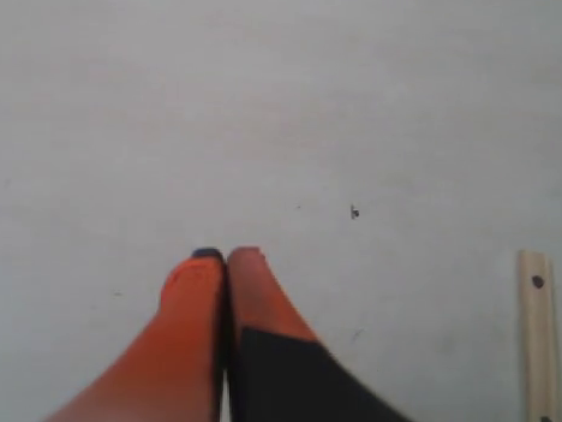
[INFO] approach-axis distance from the gripper tips to the holed stick located at (x=539, y=345) (inches): 7
[INFO] pre-approach fingertip alignment for the holed stick located at (x=539, y=345) (inches; positive means right and up): (+7, -6)
